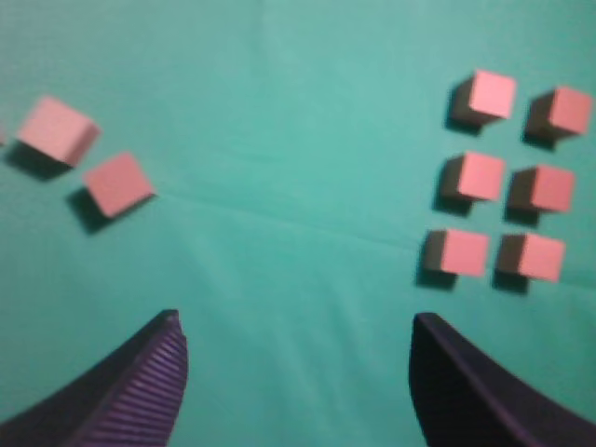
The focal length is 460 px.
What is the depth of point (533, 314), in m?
0.355
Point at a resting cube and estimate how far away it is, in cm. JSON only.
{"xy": [59, 130], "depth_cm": 27.5}
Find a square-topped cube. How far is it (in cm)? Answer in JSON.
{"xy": [485, 98], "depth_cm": 32.6}
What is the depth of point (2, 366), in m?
0.287
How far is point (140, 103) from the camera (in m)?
0.312
